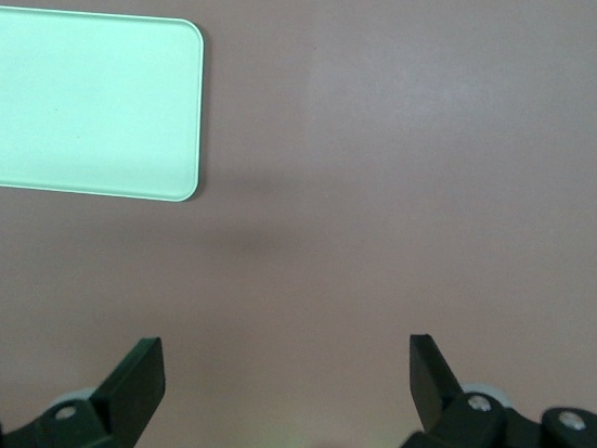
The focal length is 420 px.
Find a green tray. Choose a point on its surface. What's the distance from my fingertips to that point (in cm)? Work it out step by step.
Where the fingertips would meet: pixel (287, 342), depth ≈ 16.4 cm
Green tray: pixel (85, 101), depth ≈ 62.8 cm
Forward = object depth - fingertip depth = 62.8 - 16.4 = 46.4 cm
Right of the fingertips ≈ -33.6 cm
Down from the fingertips ≈ -19.2 cm
Total distance = √(forward² + right² + down²) = √(46.4² + (-33.6)² + (-19.2)²) = 60.4 cm
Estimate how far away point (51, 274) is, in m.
0.682
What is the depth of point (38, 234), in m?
0.671
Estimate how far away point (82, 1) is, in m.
0.608
